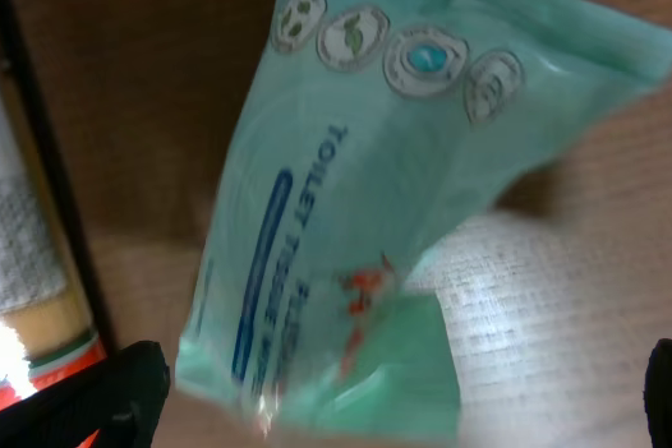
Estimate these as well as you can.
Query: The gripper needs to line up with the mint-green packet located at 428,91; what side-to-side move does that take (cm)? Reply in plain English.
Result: The off-center distance of the mint-green packet located at 428,91 from the gripper centerline is 1.1cm right.
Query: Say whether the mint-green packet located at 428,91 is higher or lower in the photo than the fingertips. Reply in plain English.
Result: In the photo, the mint-green packet located at 428,91 appears higher than the fingertips.
